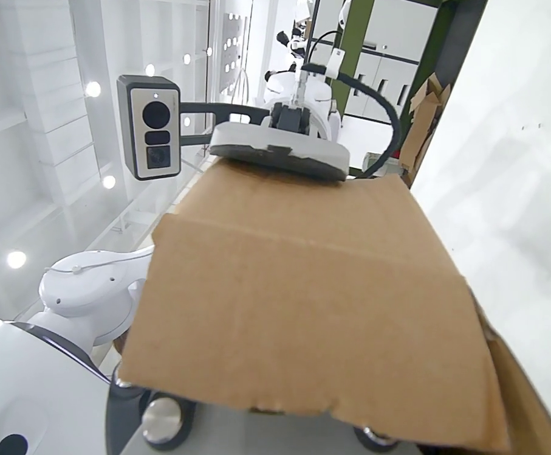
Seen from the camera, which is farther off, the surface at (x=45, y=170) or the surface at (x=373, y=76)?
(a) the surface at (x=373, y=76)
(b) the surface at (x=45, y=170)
(b) the surface at (x=45, y=170)

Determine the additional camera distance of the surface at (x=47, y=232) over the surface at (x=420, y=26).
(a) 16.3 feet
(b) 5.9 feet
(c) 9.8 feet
(c) 9.8 feet

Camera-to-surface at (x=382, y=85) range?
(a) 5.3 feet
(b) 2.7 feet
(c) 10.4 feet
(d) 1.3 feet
(a) 5.3 feet

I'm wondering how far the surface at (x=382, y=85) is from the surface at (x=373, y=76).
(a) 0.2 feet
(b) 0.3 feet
(a) 0.2 feet

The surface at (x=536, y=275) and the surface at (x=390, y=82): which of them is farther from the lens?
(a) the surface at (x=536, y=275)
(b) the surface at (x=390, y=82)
(b) the surface at (x=390, y=82)

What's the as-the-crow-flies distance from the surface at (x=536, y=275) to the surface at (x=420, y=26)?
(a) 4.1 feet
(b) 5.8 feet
(a) 4.1 feet

